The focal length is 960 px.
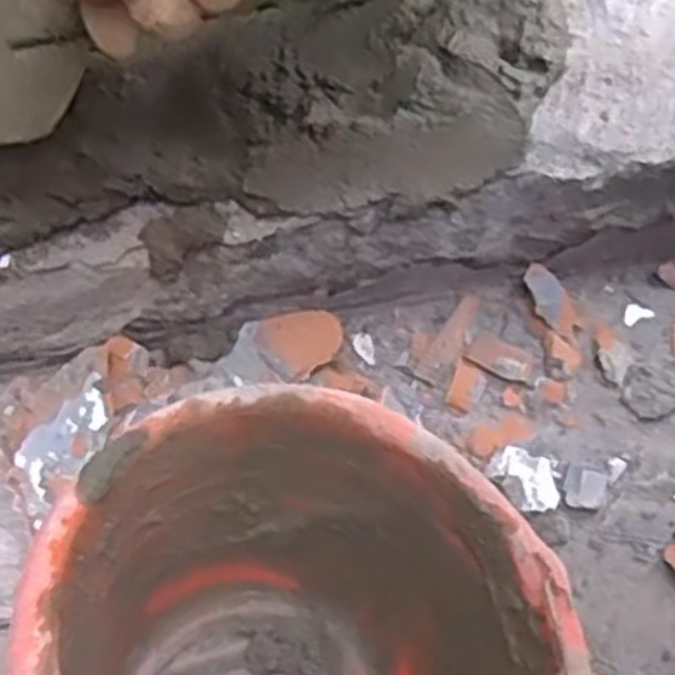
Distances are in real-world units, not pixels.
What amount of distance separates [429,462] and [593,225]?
196mm

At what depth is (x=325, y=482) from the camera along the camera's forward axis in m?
0.476

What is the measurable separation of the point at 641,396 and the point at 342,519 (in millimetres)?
211

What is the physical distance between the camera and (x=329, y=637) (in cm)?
53.6

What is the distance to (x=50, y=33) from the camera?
1.492 ft

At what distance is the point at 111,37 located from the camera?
429mm

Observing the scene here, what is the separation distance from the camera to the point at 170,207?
0.540 meters

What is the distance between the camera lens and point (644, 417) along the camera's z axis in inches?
22.64

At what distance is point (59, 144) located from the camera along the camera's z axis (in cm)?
52.9

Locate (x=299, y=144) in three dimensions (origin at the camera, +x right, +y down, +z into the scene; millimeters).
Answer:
(-19, -100, 520)

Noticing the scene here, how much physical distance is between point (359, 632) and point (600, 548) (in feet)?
0.494

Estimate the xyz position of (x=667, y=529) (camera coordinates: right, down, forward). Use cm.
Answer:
(19.5, 11.4, 54.8)

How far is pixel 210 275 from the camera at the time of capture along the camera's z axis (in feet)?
1.835

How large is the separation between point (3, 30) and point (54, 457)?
0.790 feet

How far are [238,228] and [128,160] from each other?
0.219ft

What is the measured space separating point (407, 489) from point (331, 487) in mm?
42

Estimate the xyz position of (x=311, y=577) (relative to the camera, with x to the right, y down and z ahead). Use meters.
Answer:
(-0.015, 0.137, 0.530)

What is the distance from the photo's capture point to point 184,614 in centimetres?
52.6
